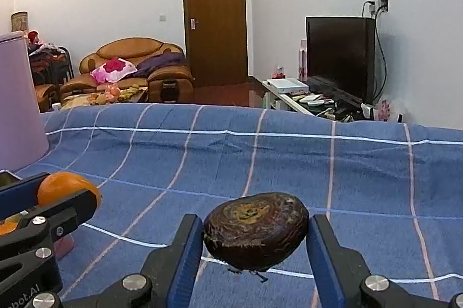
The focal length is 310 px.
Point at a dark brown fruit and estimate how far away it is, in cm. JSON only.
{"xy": [253, 233], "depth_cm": 11.0}
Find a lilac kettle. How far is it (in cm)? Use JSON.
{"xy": [9, 139], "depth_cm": 38.3}
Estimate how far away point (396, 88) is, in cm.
145.9
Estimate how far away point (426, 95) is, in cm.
124.9
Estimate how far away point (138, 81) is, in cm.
299.9
